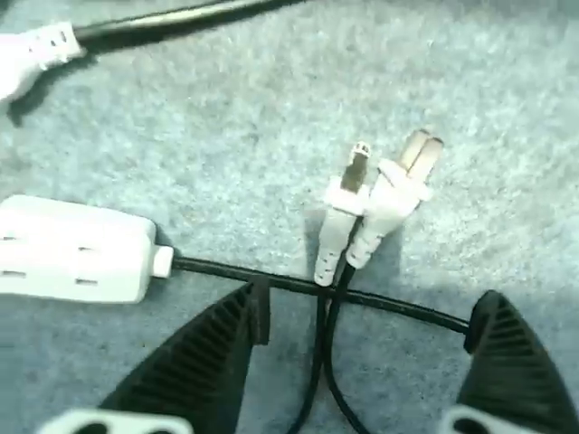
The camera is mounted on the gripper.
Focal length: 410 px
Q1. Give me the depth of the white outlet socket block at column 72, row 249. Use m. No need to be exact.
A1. 0.14 m

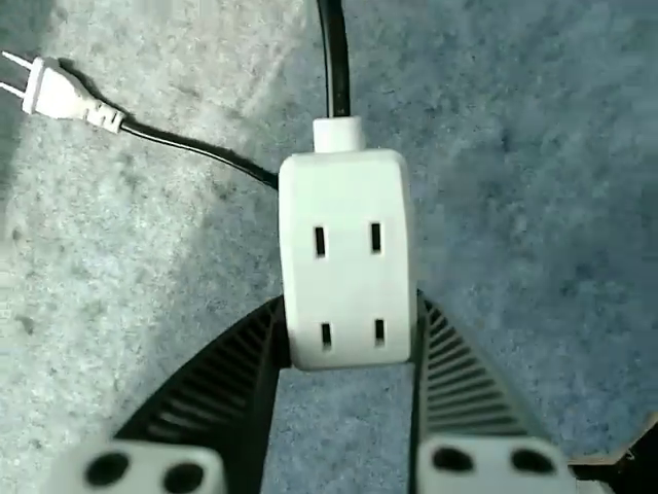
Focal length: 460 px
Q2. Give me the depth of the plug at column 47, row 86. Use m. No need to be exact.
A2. 0.19 m

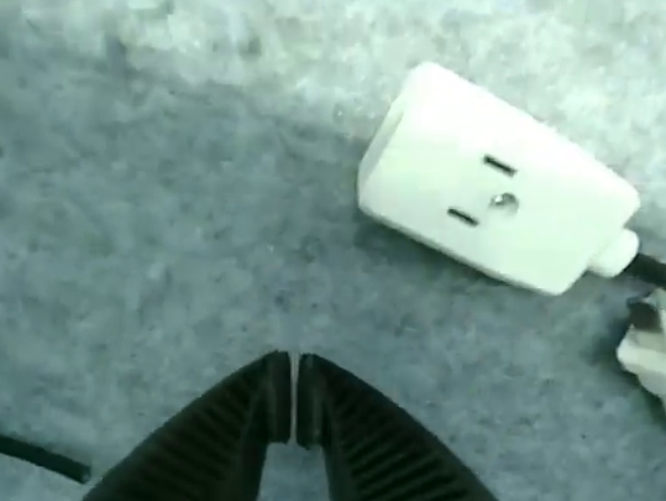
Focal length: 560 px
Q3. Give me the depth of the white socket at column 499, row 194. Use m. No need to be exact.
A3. 0.12 m

